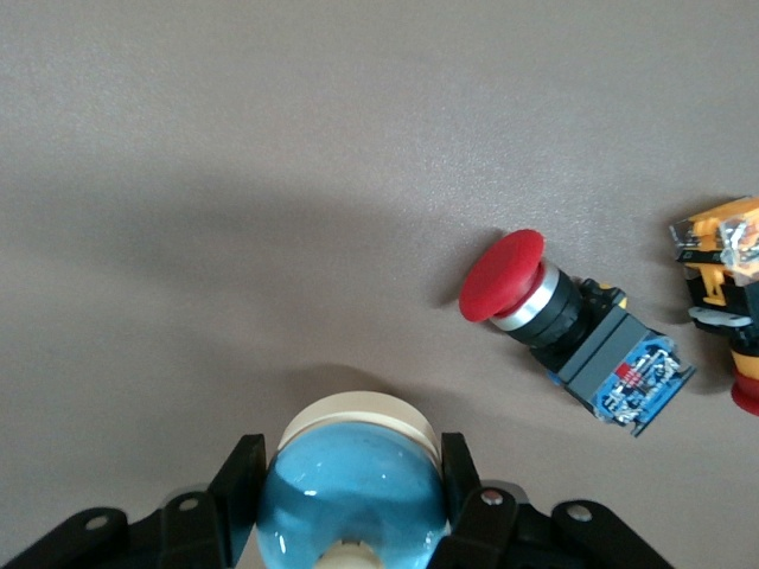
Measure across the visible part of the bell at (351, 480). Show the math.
Actual size ~ 5.2 cm
Edges: (267, 480), (441, 480)
Apparent size = 441 - 267 = 174 px
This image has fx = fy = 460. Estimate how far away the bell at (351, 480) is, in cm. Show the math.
Distance from the camera = focal length * actual size / apparent size = 460 * 5.2 / 174 = 13.7 cm
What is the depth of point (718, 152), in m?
0.173
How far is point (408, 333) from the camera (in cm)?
18.1
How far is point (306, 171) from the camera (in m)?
0.171
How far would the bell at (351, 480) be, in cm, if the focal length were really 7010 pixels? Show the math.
Distance from the camera = focal length * actual size / apparent size = 7010 * 5.2 / 174 = 209.5 cm
